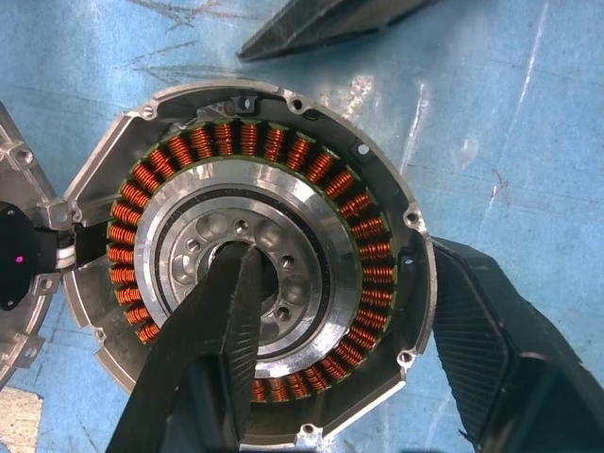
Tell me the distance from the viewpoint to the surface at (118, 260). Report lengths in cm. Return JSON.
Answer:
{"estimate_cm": 10.5}
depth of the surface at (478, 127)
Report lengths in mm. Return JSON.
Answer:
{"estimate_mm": 133}
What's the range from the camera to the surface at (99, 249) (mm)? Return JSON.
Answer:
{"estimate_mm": 108}
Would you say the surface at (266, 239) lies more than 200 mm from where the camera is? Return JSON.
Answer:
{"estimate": false}
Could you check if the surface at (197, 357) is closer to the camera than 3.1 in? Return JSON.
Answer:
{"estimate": true}
